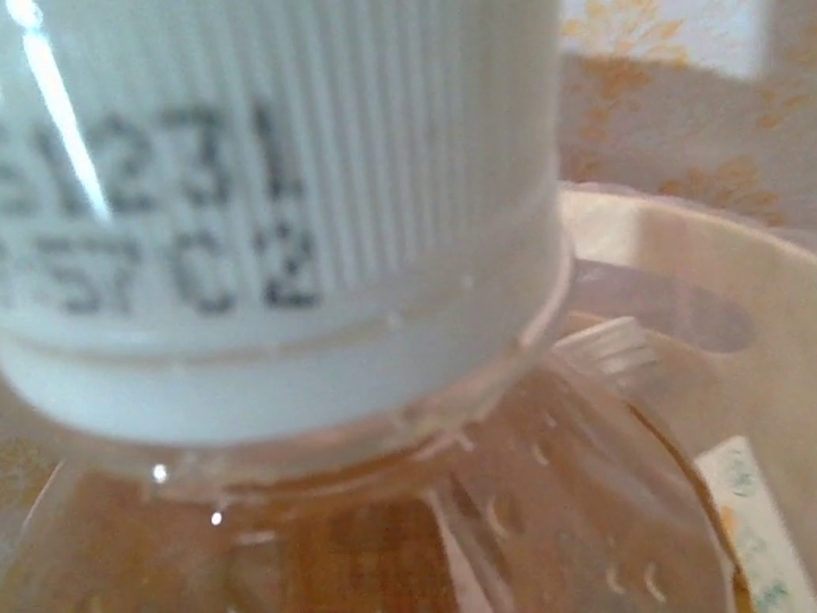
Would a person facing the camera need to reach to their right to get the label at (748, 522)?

no

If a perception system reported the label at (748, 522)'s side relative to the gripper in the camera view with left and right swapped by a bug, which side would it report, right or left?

left

